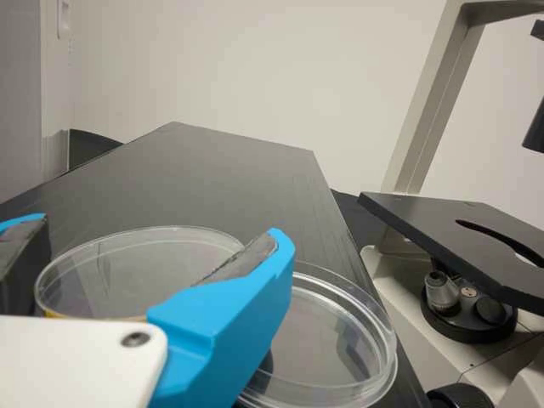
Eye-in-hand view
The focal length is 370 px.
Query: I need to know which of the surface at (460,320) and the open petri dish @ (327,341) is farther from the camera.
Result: I think the surface at (460,320).
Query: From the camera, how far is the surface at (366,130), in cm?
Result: Looks like 103.2 cm.
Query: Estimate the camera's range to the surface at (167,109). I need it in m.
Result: The depth is 1.058 m.
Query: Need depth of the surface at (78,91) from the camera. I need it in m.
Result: It's roughly 1.067 m from the lens.
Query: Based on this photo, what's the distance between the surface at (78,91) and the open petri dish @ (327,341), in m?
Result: Estimated: 1.126 m.
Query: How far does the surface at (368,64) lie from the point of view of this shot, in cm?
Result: It's 97.4 cm away.
